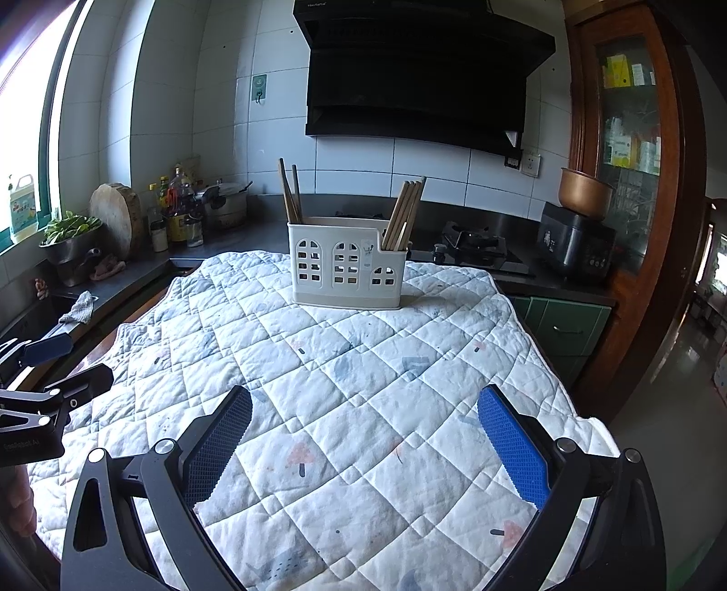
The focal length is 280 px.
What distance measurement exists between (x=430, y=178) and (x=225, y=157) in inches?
37.51

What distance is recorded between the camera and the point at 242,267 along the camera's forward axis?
2.063ft

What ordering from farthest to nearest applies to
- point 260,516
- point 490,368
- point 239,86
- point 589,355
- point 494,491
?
point 239,86 > point 589,355 > point 490,368 > point 494,491 > point 260,516

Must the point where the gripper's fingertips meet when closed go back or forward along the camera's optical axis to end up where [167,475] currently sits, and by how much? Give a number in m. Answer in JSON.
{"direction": "back", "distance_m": 0.080}

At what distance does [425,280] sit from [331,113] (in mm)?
829

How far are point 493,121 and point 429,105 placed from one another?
0.269 meters

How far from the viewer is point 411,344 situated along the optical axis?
1.321 feet

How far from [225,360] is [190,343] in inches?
3.20

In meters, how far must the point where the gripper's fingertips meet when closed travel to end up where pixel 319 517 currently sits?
0.148

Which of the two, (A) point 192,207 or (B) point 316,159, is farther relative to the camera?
(B) point 316,159

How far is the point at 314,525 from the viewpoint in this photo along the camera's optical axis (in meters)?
0.174

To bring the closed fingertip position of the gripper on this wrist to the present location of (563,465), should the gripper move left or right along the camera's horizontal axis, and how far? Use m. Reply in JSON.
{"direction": "right", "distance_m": 0.053}

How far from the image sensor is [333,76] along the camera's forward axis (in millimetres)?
804

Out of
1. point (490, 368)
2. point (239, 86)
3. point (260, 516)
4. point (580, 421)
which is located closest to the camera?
point (260, 516)

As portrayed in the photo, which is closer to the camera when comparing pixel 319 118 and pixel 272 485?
pixel 272 485

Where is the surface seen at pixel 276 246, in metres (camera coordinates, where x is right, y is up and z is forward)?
(-0.272, 0.200, 0.848)

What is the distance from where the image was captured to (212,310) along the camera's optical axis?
1.488ft

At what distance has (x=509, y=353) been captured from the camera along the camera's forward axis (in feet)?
1.274

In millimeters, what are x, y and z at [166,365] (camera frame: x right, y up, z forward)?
(-277, -79, 321)

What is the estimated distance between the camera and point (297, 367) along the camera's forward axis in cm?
35.0

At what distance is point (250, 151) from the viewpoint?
1057mm

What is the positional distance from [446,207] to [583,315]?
2.322ft

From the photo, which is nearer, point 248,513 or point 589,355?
point 248,513

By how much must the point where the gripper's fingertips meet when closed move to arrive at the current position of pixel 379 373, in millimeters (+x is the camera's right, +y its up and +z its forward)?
(21, -43, 218)

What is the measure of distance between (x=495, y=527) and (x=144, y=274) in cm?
95.8

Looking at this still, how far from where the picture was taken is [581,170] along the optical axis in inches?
33.99

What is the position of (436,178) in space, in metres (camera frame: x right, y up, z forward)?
(0.319, 0.559, 1.073)
